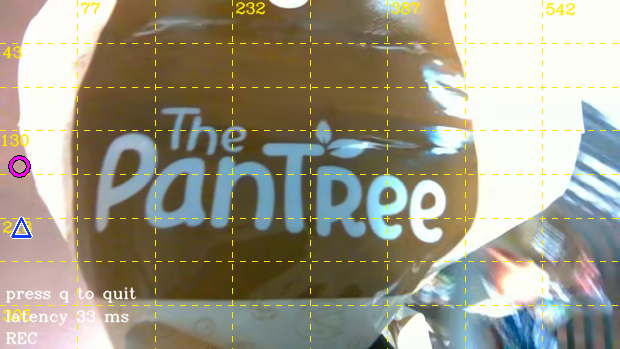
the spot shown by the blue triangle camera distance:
36 cm
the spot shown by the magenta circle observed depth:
38 cm
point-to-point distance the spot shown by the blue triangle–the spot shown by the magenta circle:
8 cm
